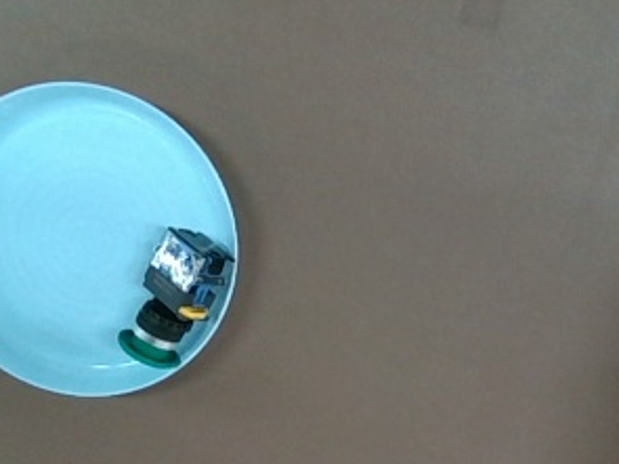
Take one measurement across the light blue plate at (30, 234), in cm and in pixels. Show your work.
Real size ≈ 18.2 cm
Edge pixels: (3, 367), (141, 101)
Apparent size = √((141 - 3)² + (367 - 101)²) = 300 px
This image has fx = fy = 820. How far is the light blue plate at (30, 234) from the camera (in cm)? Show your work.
Distance from the camera = focal length · real size / apparent size = 820 · 18.2 / 300 = 49.7 cm
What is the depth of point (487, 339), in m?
0.509
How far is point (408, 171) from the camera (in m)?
0.482
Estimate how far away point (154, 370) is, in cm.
49.9
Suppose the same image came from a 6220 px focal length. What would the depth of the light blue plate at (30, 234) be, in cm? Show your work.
Distance from the camera = focal length · real size / apparent size = 6220 · 18.2 / 300 = 377.3 cm
